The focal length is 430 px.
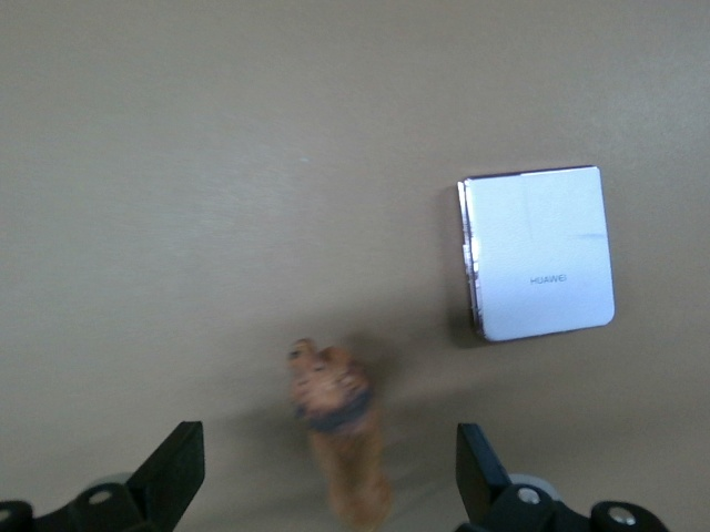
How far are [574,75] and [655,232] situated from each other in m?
0.100

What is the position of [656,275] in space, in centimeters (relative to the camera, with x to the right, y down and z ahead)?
(17.0, 0.3, 24.3)

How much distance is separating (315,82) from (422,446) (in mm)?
208

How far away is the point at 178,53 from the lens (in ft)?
0.745

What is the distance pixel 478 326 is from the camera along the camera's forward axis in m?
0.227

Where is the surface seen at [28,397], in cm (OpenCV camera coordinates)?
(-17.6, 6.7, 22.7)

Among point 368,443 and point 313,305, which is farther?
point 313,305

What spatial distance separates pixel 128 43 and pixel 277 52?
0.079 m

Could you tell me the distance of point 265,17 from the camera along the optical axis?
9.02 inches

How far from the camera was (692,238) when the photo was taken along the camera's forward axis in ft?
0.801

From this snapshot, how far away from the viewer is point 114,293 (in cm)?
22.8

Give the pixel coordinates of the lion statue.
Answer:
[338,444]

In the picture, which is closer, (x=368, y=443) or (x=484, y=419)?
(x=368, y=443)

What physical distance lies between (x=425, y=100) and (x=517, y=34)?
0.210 ft

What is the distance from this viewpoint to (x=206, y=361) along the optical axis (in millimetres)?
232

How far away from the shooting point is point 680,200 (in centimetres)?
24.3

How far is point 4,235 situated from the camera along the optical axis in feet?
0.735

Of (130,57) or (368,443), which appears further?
(130,57)
